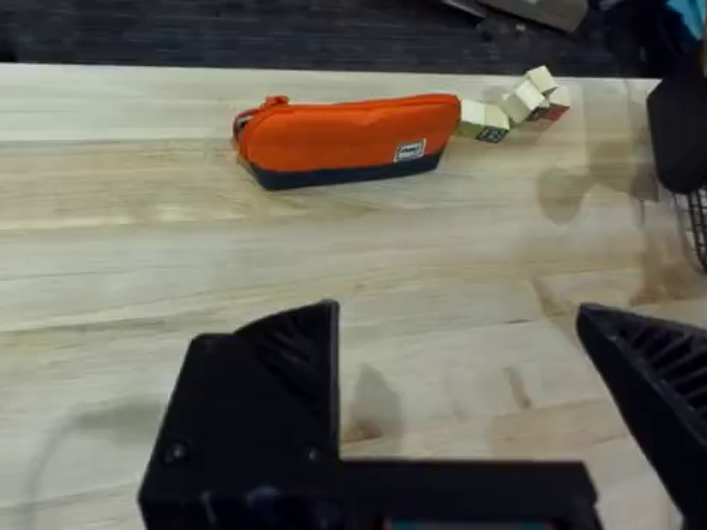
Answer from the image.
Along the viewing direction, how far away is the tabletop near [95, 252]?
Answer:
19.1 in
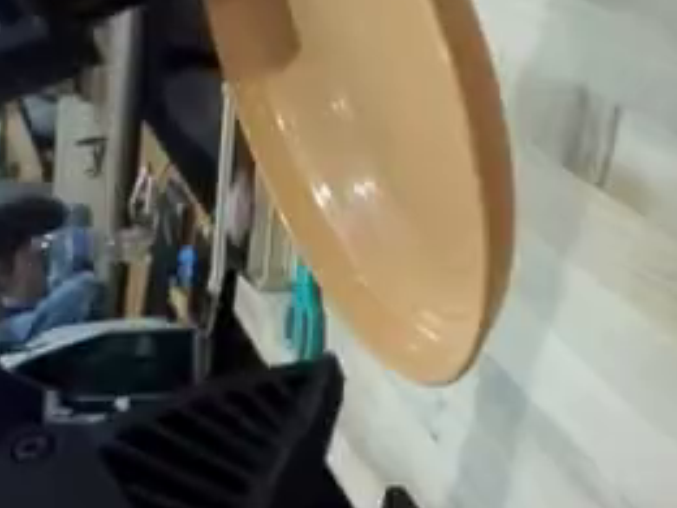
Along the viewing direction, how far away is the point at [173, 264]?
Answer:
71.1 in
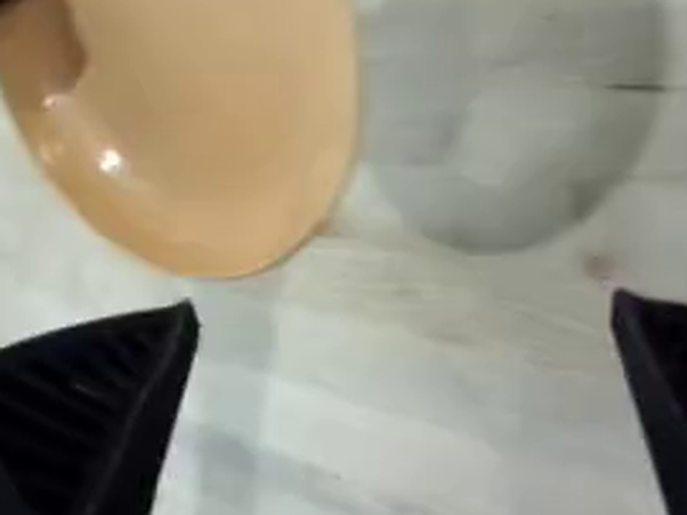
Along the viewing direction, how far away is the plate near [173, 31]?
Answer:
13.7 in
